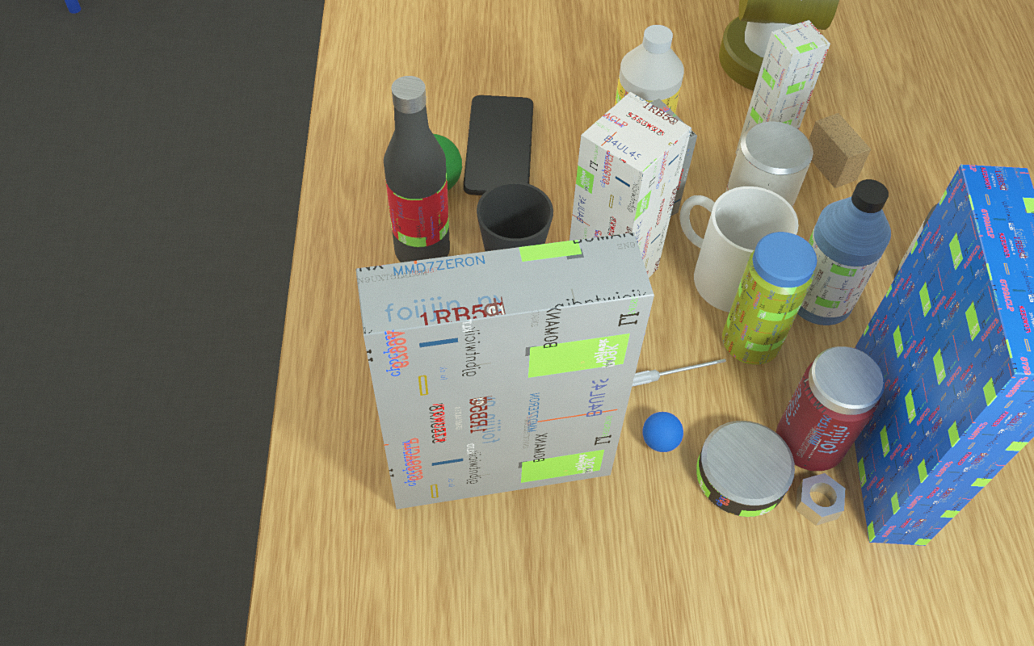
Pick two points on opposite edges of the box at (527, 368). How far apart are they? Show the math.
True size ≈ 20.0 cm
Edge pixels: (374, 389), (639, 353)
Size in pixels = √((639 - 374)² + (389 - 353)²) = 267 px
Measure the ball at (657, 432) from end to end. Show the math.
True size ≈ 3.7 cm
Edge pixels: (642, 432), (683, 432)
Size in pixels = 683 - 642 = 41 px
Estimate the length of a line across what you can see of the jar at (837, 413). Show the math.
True size ≈ 6.6 cm
Edge pixels: (797, 386), (861, 430)
Size in pixels = √((861 - 797)² + (430 - 386)²) = 78 px
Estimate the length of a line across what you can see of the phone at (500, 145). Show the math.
True size ≈ 7.5 cm
Edge pixels: (466, 144), (531, 147)
Size in pixels = √((531 - 466)² + (147 - 144)²) = 65 px
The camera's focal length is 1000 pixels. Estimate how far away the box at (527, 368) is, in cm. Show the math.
Depth = focal length · true size / size in pixels = 1000 · 20.0 / 267 = 74.9 cm
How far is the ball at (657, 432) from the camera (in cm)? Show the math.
Depth = focal length · true size / size in pixels = 1000 · 3.7 / 41 = 90.2 cm
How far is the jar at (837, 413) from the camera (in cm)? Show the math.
Depth = focal length · true size / size in pixels = 1000 · 6.6 / 78 = 84.6 cm
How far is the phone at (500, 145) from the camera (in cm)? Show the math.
Depth = focal length · true size / size in pixels = 1000 · 7.5 / 65 = 115.4 cm
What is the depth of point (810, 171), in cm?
115.6
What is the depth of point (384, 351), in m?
0.69
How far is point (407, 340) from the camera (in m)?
0.68
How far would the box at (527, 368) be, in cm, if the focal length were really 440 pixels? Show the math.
Depth = focal length · true size / size in pixels = 440 · 20.0 / 267 = 33.0 cm
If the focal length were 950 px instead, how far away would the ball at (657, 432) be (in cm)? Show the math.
Depth = focal length · true size / size in pixels = 950 · 3.7 / 41 = 85.7 cm
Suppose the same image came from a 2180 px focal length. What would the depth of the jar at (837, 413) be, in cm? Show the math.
Depth = focal length · true size / size in pixels = 2180 · 6.6 / 78 = 184.5 cm
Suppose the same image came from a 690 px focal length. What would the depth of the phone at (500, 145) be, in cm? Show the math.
Depth = focal length · true size / size in pixels = 690 · 7.5 / 65 = 79.6 cm
